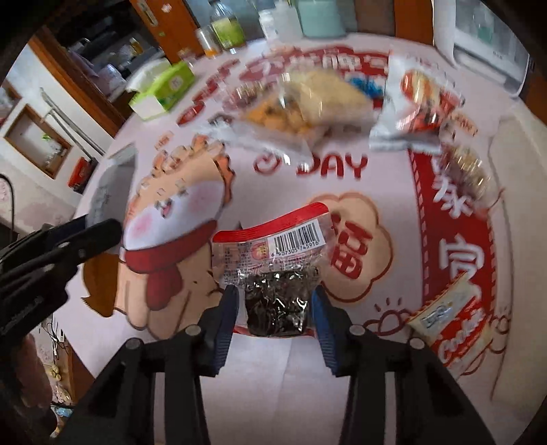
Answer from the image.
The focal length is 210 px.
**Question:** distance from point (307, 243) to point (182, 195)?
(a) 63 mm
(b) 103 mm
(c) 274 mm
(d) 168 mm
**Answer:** d

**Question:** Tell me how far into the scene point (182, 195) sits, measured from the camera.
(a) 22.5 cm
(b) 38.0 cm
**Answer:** a

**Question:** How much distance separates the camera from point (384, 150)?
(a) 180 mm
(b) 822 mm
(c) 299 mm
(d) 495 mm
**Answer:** a

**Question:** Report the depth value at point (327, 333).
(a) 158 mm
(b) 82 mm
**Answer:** b

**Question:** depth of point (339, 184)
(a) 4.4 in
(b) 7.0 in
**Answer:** b

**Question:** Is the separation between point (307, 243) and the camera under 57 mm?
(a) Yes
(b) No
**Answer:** b

